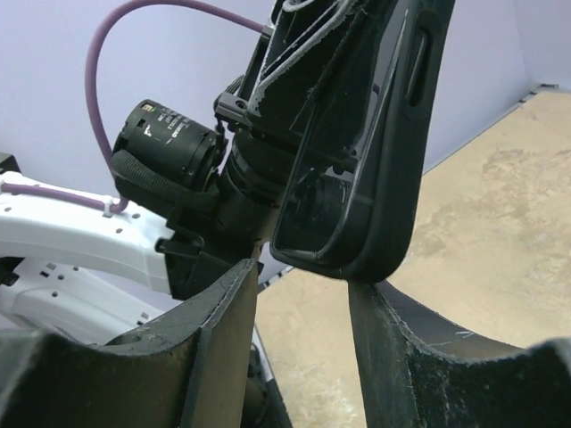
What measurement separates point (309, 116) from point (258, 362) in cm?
49.0

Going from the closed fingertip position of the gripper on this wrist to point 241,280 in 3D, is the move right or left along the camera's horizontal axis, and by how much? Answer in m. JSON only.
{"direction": "left", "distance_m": 0.018}

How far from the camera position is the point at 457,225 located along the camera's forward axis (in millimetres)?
583

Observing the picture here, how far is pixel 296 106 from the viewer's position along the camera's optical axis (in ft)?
0.528

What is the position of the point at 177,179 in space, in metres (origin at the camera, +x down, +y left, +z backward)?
(-0.022, 0.068, -0.251)

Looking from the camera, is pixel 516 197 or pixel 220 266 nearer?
pixel 220 266

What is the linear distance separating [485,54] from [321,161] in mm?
759

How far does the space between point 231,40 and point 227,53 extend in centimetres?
2.1

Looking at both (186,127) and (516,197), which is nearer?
(186,127)

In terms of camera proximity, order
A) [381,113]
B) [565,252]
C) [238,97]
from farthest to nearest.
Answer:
1. [565,252]
2. [238,97]
3. [381,113]

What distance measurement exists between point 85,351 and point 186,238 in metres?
0.247

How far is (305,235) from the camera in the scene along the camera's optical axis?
0.445 ft

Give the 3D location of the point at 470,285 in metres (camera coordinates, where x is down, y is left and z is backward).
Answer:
(0.093, -0.241, -0.490)

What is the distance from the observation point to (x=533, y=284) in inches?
17.44

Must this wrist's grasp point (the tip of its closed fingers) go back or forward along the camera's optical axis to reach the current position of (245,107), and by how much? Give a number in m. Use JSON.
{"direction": "forward", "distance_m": 0.031}

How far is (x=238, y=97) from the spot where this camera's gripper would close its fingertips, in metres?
0.092

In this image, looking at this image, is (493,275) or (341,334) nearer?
(493,275)

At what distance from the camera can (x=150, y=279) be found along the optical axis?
310mm

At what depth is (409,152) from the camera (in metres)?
0.087

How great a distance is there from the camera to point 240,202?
0.250 metres

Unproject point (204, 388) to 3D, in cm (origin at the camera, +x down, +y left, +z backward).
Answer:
(3.3, 1.5, -7.3)

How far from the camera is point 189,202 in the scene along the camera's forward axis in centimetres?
25.7

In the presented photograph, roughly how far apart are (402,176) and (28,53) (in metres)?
0.706

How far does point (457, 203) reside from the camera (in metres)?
0.620

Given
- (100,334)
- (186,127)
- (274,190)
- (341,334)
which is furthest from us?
(341,334)

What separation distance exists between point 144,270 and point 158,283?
15 mm

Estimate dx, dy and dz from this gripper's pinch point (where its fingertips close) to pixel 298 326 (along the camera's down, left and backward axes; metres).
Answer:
(0.147, -0.015, -0.451)
